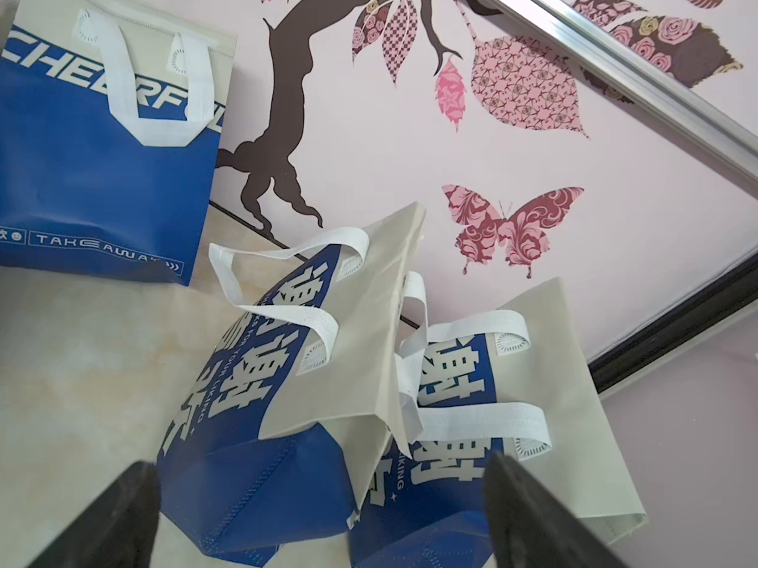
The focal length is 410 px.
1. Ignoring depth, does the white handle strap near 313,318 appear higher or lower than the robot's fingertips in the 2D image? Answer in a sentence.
In the 2D image, the white handle strap near 313,318 appears higher than the robot's fingertips.
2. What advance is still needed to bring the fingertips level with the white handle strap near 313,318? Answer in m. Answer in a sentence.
The forward offset of the white handle strap near 313,318 from the gripper's fingertips along the tool axis is 0.144m.
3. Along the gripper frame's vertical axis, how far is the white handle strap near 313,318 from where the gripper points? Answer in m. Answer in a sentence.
The up/down move of the end effector in its own frame that lines it up with the white handle strap near 313,318 is 0.059m down.
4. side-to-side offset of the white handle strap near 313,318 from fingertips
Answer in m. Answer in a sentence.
The left-right offset of the white handle strap near 313,318 with respect to the end effector is 0.007m left.
